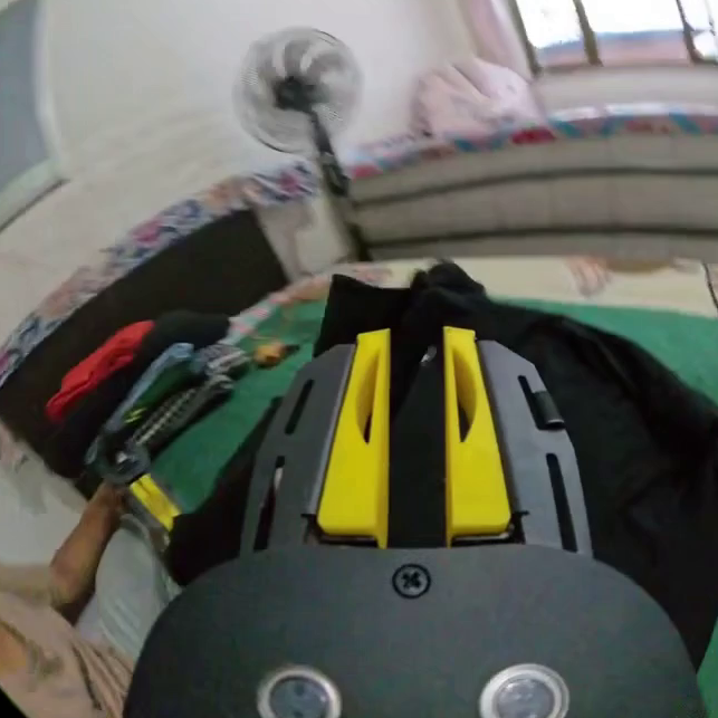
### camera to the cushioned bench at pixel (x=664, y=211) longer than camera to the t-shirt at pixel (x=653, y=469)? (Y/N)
Y

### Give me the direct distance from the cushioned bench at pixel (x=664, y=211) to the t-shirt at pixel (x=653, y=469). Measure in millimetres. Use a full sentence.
In the real scene, the cushioned bench at pixel (x=664, y=211) and the t-shirt at pixel (x=653, y=469) are separated by 1208 mm, point to point.

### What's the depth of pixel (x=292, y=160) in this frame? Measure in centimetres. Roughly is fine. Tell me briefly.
The distance from the camera to pixel (x=292, y=160) is 167 cm.

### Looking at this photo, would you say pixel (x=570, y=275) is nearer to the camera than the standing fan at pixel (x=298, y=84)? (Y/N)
Y

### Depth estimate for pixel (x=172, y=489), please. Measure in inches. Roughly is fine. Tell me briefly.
Pixel (x=172, y=489) is at a depth of 28 in.

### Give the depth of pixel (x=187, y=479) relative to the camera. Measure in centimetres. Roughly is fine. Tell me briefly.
Looking through the camera, pixel (x=187, y=479) is about 72 cm away.

